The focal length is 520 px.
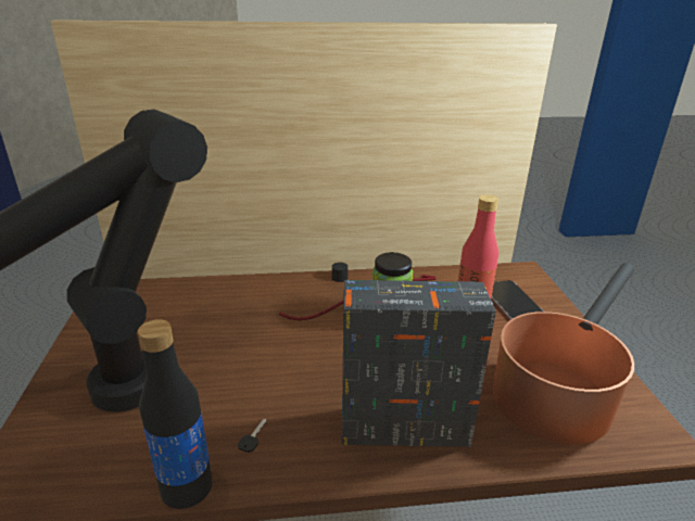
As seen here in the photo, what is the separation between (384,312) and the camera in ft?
1.863

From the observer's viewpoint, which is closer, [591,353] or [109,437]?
[109,437]

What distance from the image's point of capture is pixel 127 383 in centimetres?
71.4

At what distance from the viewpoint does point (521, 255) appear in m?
2.618

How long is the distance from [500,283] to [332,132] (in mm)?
455

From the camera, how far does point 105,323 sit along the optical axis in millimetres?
648

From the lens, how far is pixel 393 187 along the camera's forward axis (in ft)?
3.725

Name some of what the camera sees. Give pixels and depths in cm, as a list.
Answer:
- pot (565, 364): 80.2 cm
- box (414, 361): 60.2 cm
- bottle (173, 421): 52.3 cm
- key (250, 440): 67.0 cm

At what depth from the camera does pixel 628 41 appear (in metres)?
2.338

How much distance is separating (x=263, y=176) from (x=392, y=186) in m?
0.281

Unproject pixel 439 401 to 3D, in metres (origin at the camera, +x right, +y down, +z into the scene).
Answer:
(0.112, 0.172, 0.631)

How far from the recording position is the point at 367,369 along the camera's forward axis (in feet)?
1.994

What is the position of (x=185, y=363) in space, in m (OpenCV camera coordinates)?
(-0.254, 0.160, 0.806)

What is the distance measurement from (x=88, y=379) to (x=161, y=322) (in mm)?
295

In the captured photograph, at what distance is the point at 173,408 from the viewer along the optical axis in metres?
0.521

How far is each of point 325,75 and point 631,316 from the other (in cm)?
179.0

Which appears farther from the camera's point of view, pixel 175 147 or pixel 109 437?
pixel 109 437

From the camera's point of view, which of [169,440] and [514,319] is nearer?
[169,440]
